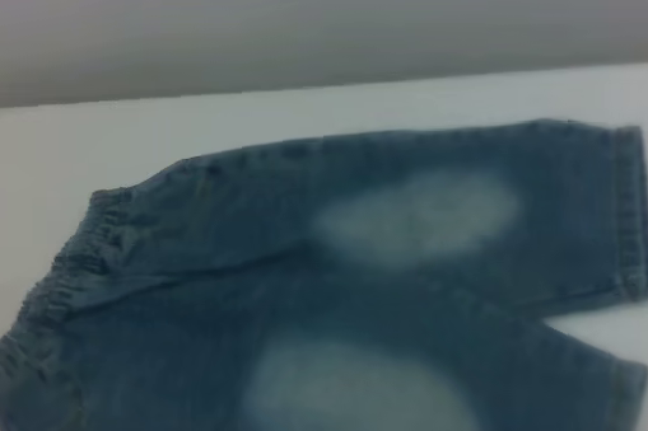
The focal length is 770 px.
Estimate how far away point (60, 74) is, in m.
0.96
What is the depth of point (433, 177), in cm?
65.4
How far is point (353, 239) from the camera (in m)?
0.63
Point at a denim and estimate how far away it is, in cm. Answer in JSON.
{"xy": [265, 327], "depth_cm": 58.8}
